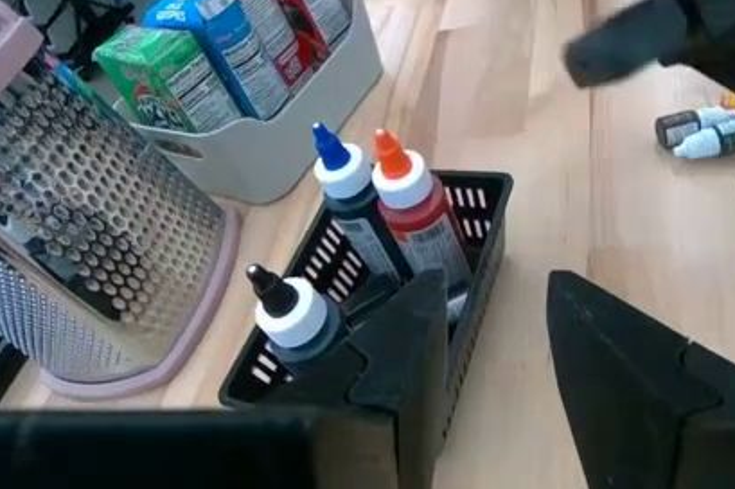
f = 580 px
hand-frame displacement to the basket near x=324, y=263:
left: 83 mm / down: 98 mm / forward: 215 mm
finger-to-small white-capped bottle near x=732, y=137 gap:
294 mm
